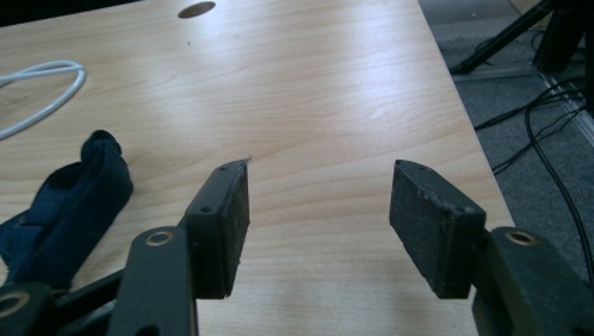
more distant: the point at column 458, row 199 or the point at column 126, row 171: The point at column 126, row 171
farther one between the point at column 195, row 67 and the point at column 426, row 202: The point at column 195, row 67
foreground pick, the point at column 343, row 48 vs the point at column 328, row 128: The point at column 328, row 128
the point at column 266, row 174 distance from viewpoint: 17.0 cm
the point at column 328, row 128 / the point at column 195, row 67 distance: 15.4 cm
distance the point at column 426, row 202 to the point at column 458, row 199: 0.8 cm
